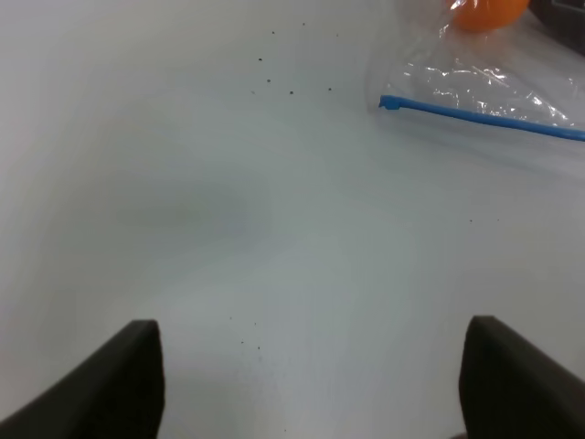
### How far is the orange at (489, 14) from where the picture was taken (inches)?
20.6 inches, roughly.

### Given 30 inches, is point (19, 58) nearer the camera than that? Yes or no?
Yes.

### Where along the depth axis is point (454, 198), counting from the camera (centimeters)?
Depth: 43.7 centimeters.

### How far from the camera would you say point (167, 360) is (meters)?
The camera is 0.359 meters from point (167, 360).

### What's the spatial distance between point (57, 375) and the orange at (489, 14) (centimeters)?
My estimate is 47.2 centimeters.

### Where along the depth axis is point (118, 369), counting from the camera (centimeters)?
9.8 centimeters.

